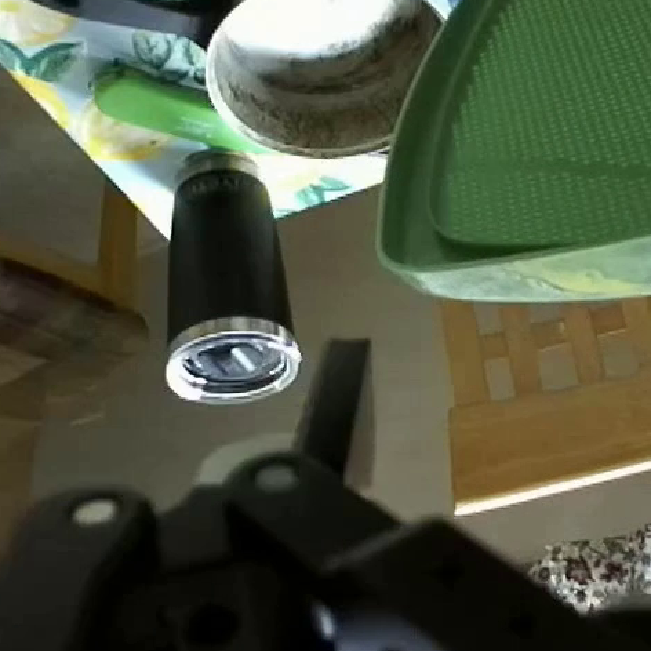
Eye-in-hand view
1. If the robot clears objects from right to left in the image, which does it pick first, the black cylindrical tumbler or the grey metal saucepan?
the grey metal saucepan
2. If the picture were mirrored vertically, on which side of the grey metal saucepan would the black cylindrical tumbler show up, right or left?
left
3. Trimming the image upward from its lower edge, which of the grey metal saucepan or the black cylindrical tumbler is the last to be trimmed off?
the grey metal saucepan
